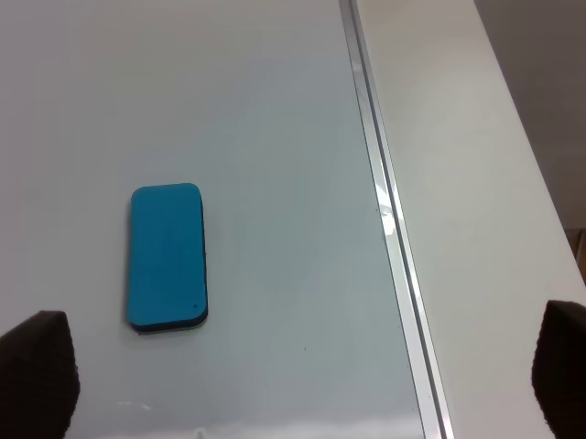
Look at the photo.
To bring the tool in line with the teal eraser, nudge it left.
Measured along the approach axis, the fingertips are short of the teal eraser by 24.6 cm.
